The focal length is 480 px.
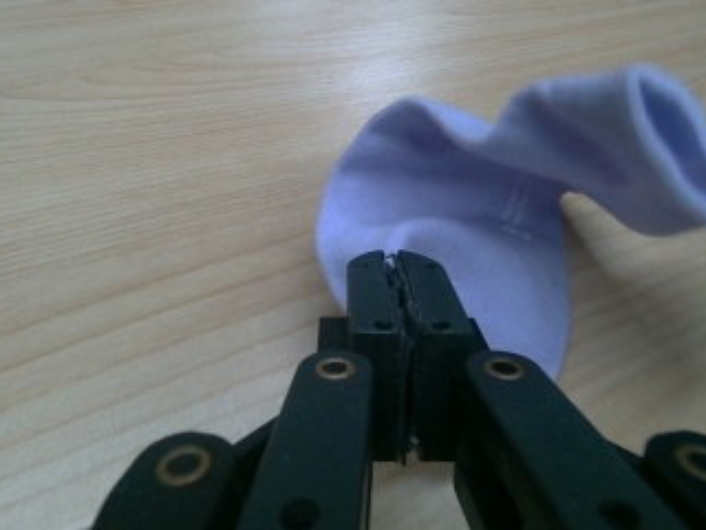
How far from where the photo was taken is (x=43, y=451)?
0.11 meters

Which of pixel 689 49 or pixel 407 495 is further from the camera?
pixel 689 49

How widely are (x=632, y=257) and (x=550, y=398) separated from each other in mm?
125

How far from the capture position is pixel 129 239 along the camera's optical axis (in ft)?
0.48

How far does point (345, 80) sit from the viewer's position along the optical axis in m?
0.20

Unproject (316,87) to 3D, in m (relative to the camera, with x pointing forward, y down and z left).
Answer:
(0.195, -0.073, 0.015)

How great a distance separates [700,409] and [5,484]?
18.0 cm

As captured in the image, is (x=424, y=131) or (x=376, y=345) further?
(x=424, y=131)

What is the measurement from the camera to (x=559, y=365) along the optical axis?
13.3 cm

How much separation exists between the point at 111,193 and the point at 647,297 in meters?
0.18

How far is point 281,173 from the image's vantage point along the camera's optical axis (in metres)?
0.17

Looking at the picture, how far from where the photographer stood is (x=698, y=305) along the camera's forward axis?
155 millimetres

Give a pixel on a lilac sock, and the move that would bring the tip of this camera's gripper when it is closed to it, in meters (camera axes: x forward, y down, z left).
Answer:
(471, 221), offset (0.038, -0.021, -0.030)

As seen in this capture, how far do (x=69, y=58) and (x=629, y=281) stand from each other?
226 millimetres

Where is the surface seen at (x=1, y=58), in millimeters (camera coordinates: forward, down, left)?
(185, -82, 140)

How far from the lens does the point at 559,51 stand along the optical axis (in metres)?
0.23

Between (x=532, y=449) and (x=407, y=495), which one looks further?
(x=407, y=495)

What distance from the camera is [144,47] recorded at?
198mm
